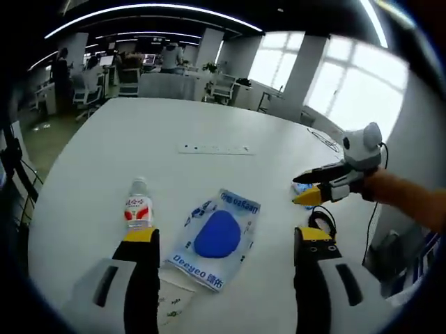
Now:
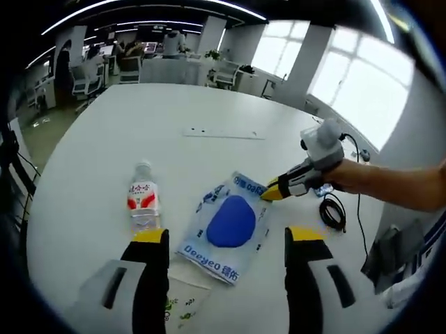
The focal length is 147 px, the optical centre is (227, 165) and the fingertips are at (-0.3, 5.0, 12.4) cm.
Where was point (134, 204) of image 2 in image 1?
[130, 215]
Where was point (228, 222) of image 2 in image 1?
[214, 235]
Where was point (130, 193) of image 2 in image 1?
[127, 206]
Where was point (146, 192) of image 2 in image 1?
[141, 205]
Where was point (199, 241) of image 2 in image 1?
[187, 252]
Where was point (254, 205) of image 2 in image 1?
[240, 219]
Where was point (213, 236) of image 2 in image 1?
[200, 247]
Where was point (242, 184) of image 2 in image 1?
[228, 199]
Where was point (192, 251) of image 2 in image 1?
[180, 260]
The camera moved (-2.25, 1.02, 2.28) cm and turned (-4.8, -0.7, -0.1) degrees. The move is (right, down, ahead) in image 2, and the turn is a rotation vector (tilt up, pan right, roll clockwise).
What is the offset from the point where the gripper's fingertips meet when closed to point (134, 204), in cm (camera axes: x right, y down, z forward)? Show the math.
Match in image 1: (130, 215)
Lens distortion: too large to triangulate
Depth ≈ 16.6 cm
Right of the camera ≈ -12.5 cm
Down from the camera ≈ 5.3 cm
Offset = (right, down, depth) - fingertips = (-12.5, 5.3, 16.6) - (-0.3, 5.0, 12.4) = (-12.2, 0.3, 4.2) cm
Would the fingertips close on that exact spot? no
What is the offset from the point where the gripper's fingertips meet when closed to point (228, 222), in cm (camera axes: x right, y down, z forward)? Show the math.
Match in image 1: (214, 235)
Lens distortion: too large to triangulate
Depth ≈ 23.8 cm
Right of the camera ≈ 0.3 cm
Down from the camera ≈ 9.7 cm
Offset = (right, down, depth) - fingertips = (0.3, 9.7, 23.8) - (-0.3, 5.0, 12.4) = (0.6, 4.7, 11.4) cm
Would the fingertips close on that exact spot? no
